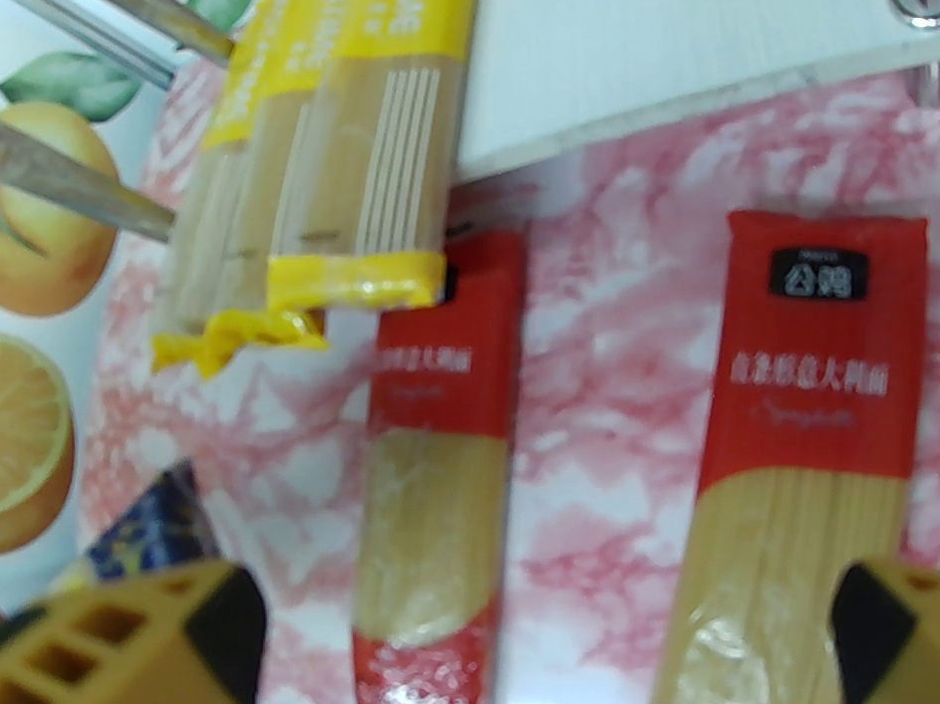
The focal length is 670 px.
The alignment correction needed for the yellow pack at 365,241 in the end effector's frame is 8.1 centimetres to the left and 2.4 centimetres down.
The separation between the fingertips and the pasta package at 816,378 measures 17.2 centimetres.
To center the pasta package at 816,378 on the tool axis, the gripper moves 9.7 centimetres to the right and 4.9 centimetres down.
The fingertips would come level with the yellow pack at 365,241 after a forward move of 20.2 centimetres.
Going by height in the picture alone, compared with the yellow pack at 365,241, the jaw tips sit lower.
